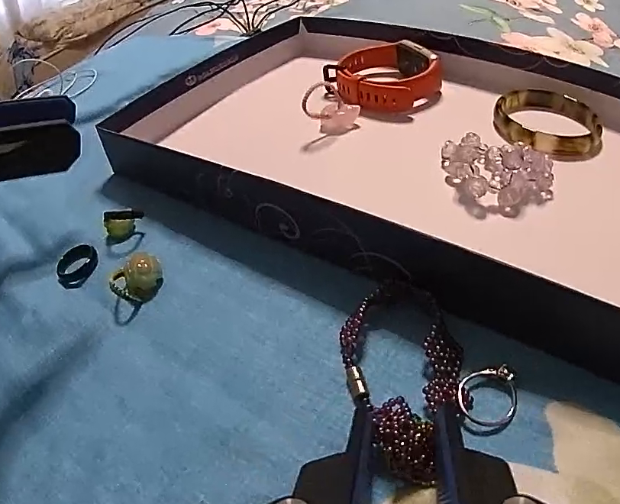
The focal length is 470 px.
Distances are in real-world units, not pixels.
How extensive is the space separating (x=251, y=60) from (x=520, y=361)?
0.278 meters

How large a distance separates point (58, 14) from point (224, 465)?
2.423m

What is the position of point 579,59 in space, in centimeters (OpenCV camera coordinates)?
(29.3, -23.2, 44.2)

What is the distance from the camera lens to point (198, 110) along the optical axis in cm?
29.9

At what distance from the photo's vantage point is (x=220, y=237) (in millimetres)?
203

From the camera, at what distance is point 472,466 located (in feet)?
0.275

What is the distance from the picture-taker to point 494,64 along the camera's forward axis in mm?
265

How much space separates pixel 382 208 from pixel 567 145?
104 millimetres

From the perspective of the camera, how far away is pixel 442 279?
144 mm

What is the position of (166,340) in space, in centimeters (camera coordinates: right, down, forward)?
(-5.4, 3.1, 16.6)

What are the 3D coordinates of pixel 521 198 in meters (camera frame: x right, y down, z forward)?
(0.092, -0.025, 0.191)

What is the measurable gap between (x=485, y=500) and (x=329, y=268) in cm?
11.4

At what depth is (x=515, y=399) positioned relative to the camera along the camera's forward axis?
0.125m

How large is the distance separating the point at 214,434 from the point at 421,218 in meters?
0.117

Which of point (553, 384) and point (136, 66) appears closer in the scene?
point (553, 384)

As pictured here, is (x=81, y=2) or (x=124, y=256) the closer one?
(x=124, y=256)

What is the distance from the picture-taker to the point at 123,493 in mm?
125

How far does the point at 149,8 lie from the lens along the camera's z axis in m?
2.072

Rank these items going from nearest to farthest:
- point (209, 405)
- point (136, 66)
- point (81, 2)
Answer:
point (209, 405)
point (136, 66)
point (81, 2)

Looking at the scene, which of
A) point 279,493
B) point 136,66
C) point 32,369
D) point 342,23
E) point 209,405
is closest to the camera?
point 279,493

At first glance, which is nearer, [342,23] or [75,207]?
[75,207]

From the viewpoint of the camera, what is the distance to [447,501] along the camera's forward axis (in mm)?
80

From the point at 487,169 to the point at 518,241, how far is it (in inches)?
1.97
